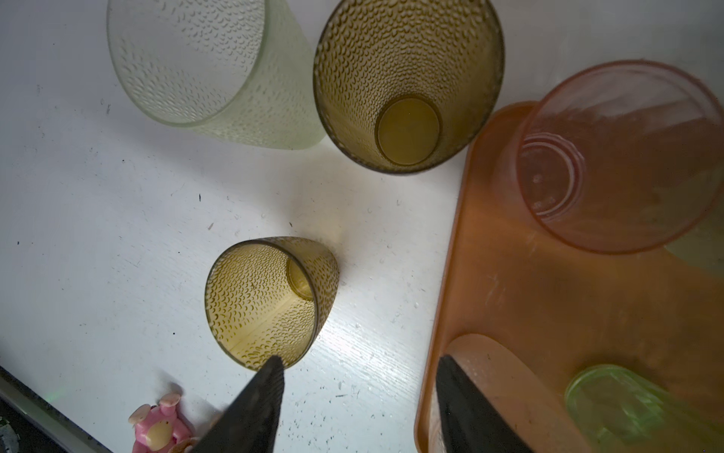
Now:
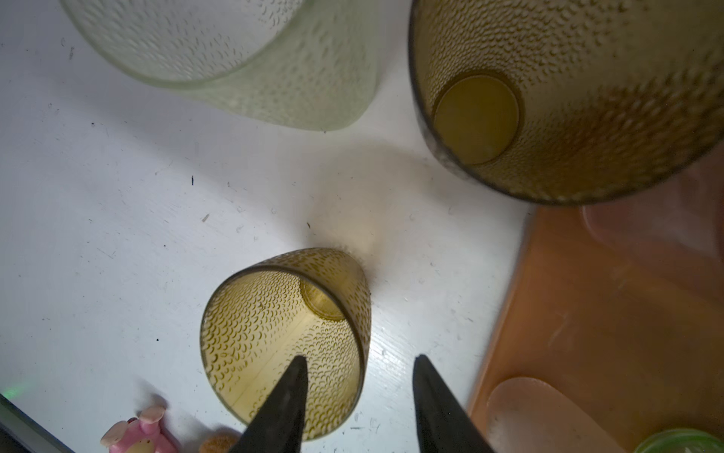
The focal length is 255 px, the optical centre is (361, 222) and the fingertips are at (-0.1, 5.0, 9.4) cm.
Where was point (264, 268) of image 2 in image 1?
[251, 244]
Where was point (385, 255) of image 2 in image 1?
[352, 242]
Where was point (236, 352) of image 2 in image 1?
[232, 316]
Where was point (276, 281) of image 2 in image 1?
[265, 266]
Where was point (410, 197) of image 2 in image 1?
[366, 195]
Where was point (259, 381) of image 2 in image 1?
[250, 338]
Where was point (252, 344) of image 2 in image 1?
[246, 313]
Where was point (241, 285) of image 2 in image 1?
[234, 262]
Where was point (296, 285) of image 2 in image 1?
[282, 272]
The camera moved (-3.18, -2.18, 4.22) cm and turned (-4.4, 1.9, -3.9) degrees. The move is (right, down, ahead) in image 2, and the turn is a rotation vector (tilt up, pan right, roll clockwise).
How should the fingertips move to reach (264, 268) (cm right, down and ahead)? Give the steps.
In image 1: (251, 244)
Lens distortion: small
Corrected for the turn = (251, 244) rotated by (4.4, -1.9, 3.9) degrees = (241, 217)
Disparity in y = 217 - 268 = -51 px
Pixels from centre = 217 - 222 = -5 px
Depth = (focal length × move down - pixels from centre × move ahead) / disparity = (255 × (-2.18) - (-5) × 4.22) / (-51) = (-555.9 - (-21.1)) / (-51) = -534.8 / (-51) = 10.5 cm
Right of the camera = (x - centre x) × depth / focal length = (264 - 361) × 10.5 / 255 = -4.0 cm
Down from the camera = (y - centre y) × depth / focal length = (268 - 222) × 10.5 / 255 = 1.9 cm
From the fingertips = (right, down, depth) - fingertips = (-4.0, 1.9, 10.5) - (-0.1, 5.0, 9.4) = (-3.9, -3.1, 1.1) cm
Would closing now pinch that exact spot? no
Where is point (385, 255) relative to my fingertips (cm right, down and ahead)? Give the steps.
In image 1: (352, 242)
Lens distortion: small
Corrected for the turn = (352, 242) rotated by (4.4, -1.9, 3.9) degrees = (343, 221)
Disparity in x = 343 - 385 = -42 px
Pixels from centre = 343 - 361 = -18 px
Depth = (focal length × move right - pixels from centre × move ahead) / disparity = (255 × (-3.18) - (-18) × 4.22) / (-42) = (-810.9 - (-75.96)) / (-42) = -734.94 / (-42) = 17.5 cm
Right of the camera ≈ 1.7 cm
Down from the camera ≈ 2.1 cm
From the fingertips = (right, down, depth) - fingertips = (1.7, 2.1, 17.5) - (-0.1, 5.0, 9.4) = (1.8, -2.9, 8.1) cm
Would closing now pinch that exact spot? no
